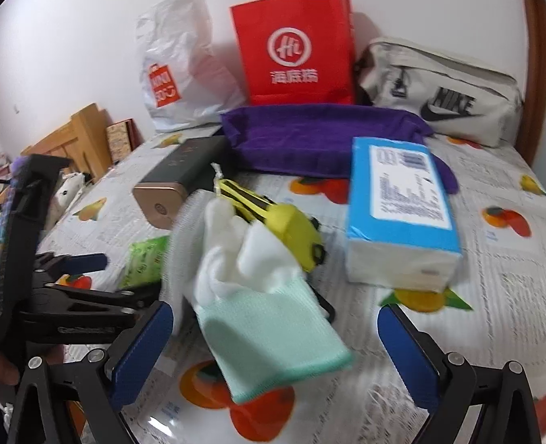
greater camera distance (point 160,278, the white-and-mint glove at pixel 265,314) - Point 160,278
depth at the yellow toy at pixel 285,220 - 0.152 meters
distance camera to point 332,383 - 0.137 meters
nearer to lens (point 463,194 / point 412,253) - Point 412,253
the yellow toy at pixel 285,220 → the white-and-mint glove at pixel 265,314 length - 0.057 meters
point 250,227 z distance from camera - 0.140 meters
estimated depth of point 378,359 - 0.143 meters
